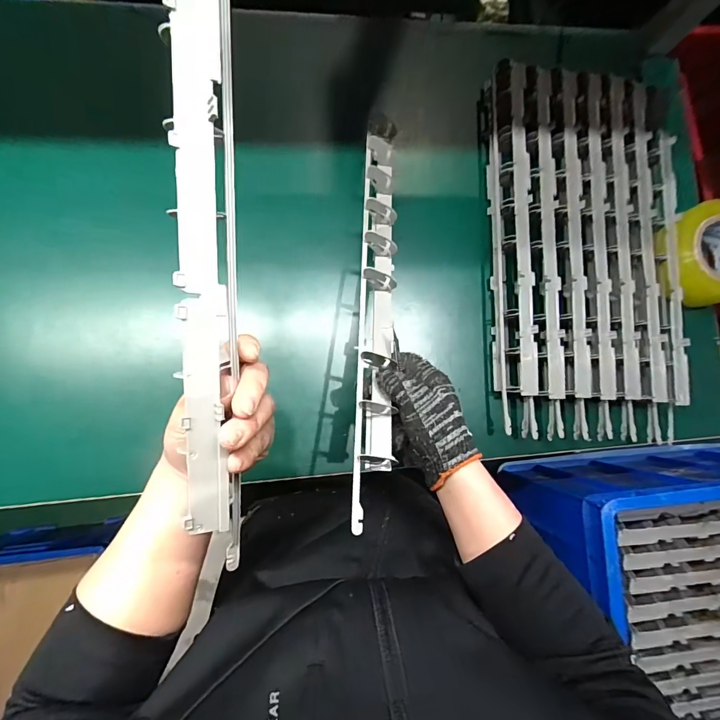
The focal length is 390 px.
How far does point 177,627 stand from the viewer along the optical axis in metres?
0.294

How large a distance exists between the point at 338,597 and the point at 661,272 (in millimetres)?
549

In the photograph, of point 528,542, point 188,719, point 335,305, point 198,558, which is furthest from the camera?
point 335,305

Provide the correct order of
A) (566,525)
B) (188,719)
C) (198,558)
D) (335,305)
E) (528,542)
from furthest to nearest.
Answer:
1. (566,525)
2. (335,305)
3. (528,542)
4. (198,558)
5. (188,719)

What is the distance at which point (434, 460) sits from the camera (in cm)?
34.0

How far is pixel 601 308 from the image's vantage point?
0.481m

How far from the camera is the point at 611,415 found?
49.9cm

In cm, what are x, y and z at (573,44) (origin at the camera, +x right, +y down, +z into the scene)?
(30.3, -44.8, 55.7)

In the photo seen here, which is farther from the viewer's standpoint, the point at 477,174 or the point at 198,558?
the point at 477,174

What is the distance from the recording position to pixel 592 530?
20.45 inches

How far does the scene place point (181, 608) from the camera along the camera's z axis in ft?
0.973

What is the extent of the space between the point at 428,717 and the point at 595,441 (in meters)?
0.415

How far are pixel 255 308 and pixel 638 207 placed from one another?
1.652 feet

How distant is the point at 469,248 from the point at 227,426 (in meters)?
0.419

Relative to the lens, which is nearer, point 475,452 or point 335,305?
point 475,452

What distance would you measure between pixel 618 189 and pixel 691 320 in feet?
0.732

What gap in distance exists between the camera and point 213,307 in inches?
8.63

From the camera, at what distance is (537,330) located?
464 mm

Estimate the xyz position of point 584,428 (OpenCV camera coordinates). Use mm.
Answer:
(279, 85, 489)

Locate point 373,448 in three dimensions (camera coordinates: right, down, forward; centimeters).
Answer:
(1.3, 8.1, 35.6)

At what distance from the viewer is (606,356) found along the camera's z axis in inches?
18.58

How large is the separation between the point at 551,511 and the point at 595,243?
16.12 inches

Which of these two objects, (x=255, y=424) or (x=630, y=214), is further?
(x=630, y=214)
